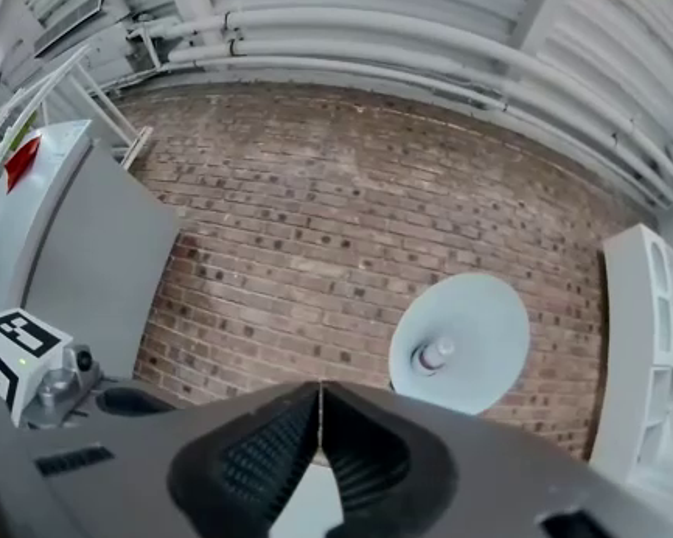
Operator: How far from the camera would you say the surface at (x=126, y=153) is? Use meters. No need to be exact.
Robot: 0.92 meters
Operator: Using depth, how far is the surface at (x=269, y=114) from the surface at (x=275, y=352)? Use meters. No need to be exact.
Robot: 1.19 meters
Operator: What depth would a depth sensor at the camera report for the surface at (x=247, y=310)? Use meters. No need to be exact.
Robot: 0.84 meters
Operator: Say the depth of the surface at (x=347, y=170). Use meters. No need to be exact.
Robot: 1.00 meters
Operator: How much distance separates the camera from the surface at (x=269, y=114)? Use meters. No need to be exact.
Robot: 1.10 meters
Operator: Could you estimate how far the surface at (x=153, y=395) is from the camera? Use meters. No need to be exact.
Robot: 0.16 meters
